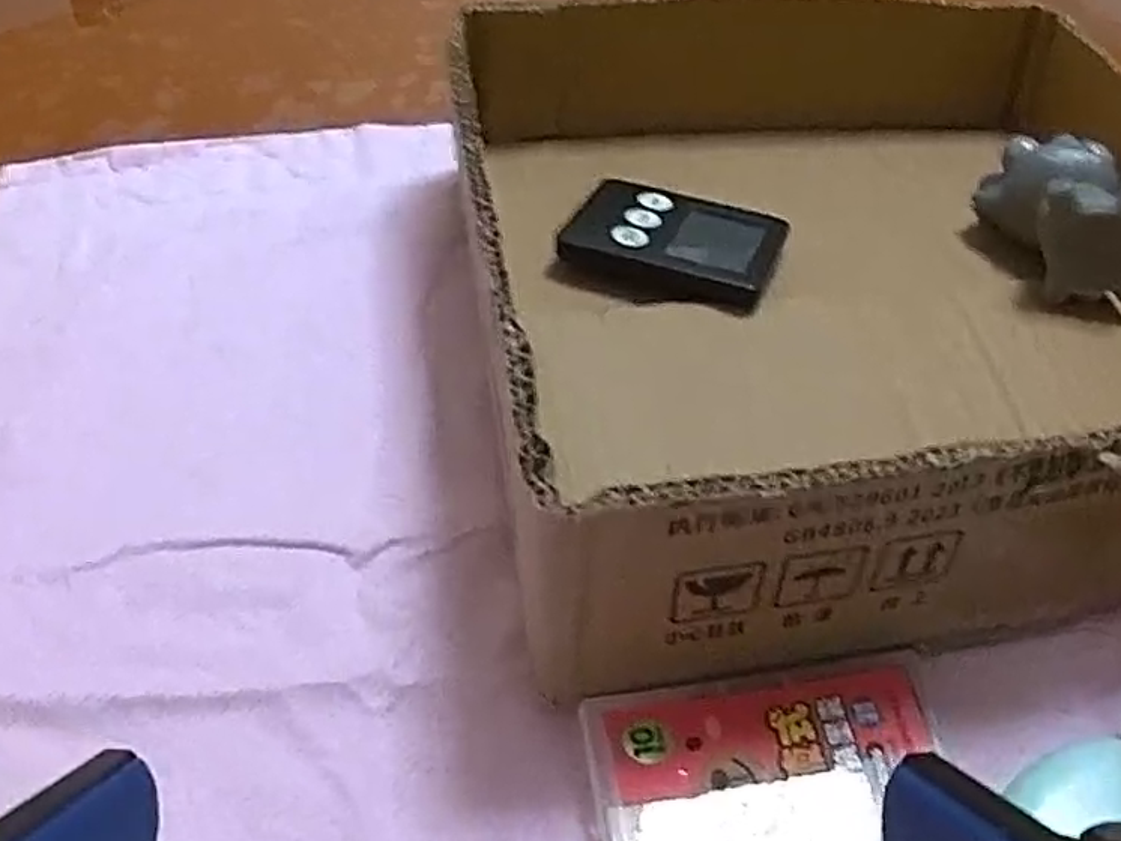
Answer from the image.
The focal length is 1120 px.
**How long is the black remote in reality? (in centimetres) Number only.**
6.9

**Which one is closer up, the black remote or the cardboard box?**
cardboard box

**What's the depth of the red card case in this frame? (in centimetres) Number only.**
24.2

